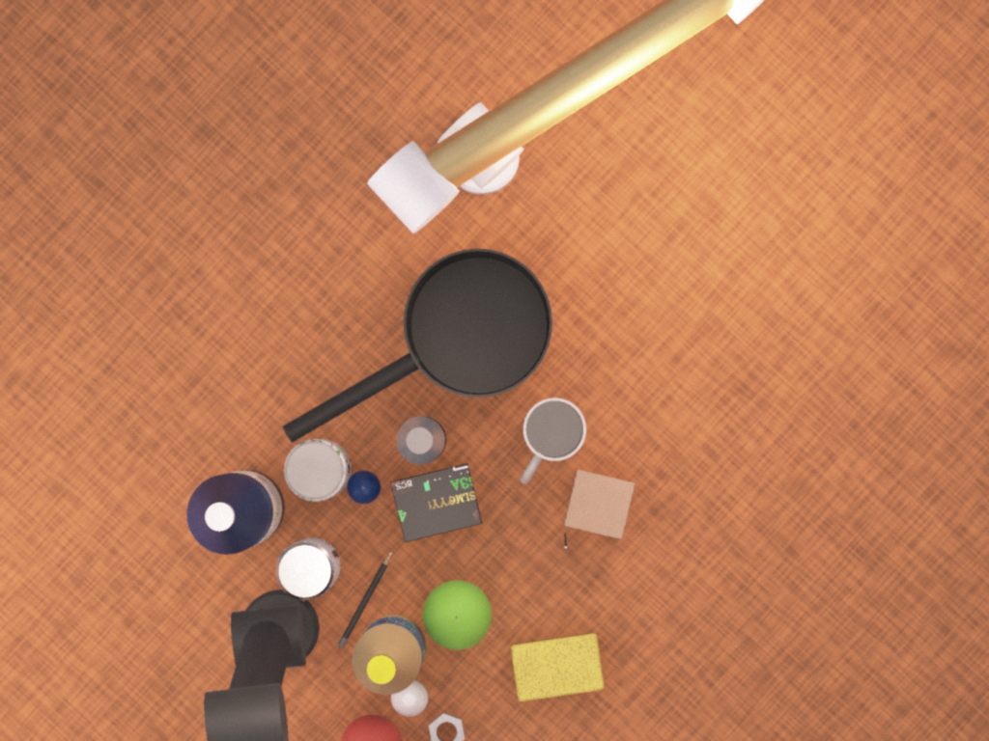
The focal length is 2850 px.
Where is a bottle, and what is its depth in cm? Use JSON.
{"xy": [389, 654], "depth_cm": 306.9}
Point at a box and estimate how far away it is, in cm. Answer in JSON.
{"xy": [436, 503], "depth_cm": 330.8}
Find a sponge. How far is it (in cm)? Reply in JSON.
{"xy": [557, 667], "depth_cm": 330.5}
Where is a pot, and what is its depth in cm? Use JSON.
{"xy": [460, 333], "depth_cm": 333.4}
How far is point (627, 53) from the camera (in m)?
3.06
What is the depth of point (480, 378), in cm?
333.3
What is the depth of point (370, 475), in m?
3.31
